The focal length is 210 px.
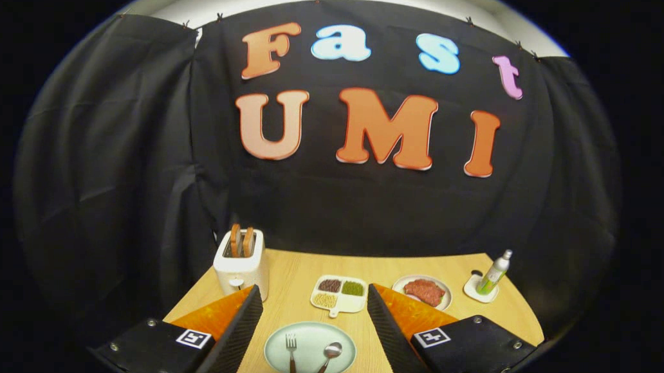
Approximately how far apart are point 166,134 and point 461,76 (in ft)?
4.112

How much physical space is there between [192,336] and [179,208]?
973 millimetres

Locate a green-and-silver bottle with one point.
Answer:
(493, 273)

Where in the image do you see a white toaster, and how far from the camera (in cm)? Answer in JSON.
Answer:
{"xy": [241, 263], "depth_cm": 45.3}

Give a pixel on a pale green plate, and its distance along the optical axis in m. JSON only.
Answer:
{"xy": [310, 340], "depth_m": 0.372}

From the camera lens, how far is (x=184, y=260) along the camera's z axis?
821 mm

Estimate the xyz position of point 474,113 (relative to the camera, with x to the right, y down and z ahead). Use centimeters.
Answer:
(56.0, -33.7, 63.8)

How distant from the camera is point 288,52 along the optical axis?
0.661 metres

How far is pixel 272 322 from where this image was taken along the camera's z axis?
430 millimetres

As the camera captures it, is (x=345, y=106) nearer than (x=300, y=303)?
No

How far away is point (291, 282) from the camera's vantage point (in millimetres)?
630

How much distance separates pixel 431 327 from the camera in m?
0.073

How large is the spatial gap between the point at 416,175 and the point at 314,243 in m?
0.545

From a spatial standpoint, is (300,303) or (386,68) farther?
(386,68)

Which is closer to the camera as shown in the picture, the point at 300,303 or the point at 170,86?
the point at 300,303

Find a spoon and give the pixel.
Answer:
[324, 366]

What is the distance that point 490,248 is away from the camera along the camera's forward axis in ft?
2.603

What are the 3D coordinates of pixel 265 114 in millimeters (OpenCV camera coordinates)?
(-256, -332, 759)

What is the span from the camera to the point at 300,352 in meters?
0.328

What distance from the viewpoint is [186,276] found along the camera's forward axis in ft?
2.696

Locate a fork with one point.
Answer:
(291, 360)

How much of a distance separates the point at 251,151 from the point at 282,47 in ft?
1.736
